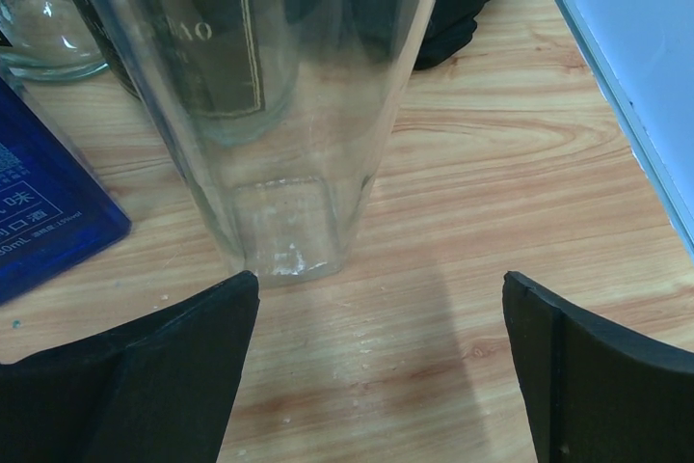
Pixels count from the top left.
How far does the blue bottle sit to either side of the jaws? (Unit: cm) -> 11.3 to the left
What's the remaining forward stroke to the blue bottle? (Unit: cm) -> 1.4
